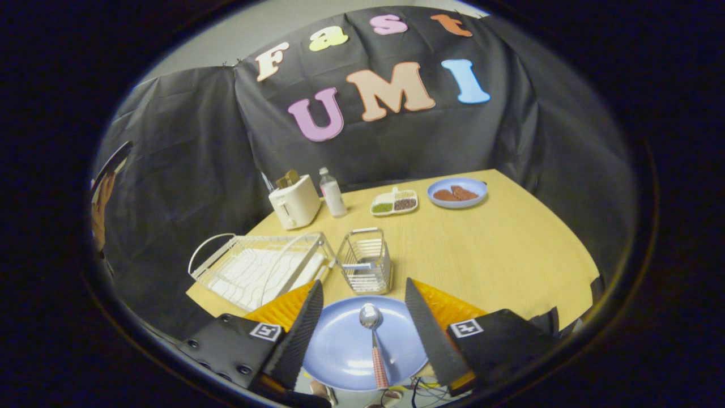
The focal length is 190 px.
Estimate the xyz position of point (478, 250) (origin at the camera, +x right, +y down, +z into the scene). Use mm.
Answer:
(247, 98, 343)

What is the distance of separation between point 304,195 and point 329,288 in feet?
1.470

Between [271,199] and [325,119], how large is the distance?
56.5cm

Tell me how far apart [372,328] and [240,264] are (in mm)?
511

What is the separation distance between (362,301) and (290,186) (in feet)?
1.866

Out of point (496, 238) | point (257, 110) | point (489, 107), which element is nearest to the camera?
point (496, 238)

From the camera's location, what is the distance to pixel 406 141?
808mm

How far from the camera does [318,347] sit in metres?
0.225

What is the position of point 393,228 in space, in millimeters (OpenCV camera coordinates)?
(78, 54, 520)

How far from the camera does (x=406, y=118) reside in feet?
2.449

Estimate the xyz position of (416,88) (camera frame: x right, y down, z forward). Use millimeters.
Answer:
(233, -652, 654)

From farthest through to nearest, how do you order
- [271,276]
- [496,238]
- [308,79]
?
1. [308,79]
2. [271,276]
3. [496,238]

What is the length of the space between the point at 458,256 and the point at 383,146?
69.7cm

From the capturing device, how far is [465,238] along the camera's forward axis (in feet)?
1.284

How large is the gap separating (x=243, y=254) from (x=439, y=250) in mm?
648

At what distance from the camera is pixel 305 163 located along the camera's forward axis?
3.351ft

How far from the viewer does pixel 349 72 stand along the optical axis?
675mm

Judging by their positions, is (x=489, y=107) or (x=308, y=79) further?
(x=308, y=79)

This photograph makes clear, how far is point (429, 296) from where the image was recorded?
0.346 ft

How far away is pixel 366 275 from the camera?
299 millimetres

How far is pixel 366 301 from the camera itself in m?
0.294

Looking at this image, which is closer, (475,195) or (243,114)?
(475,195)

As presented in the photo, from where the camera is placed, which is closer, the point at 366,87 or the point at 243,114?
the point at 366,87
